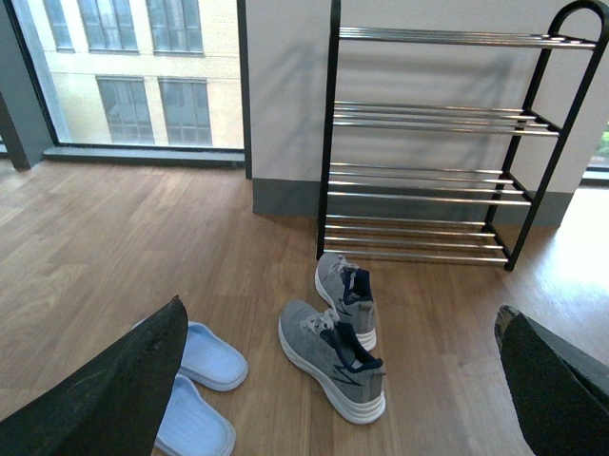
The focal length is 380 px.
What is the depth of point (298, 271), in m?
0.936
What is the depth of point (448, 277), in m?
0.913
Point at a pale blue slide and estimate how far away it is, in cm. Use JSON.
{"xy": [193, 429], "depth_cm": 57.4}
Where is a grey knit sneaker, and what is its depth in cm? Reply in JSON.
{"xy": [320, 344], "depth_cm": 64.4}
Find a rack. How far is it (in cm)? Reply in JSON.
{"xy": [404, 237], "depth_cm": 105.6}
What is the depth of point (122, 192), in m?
1.334
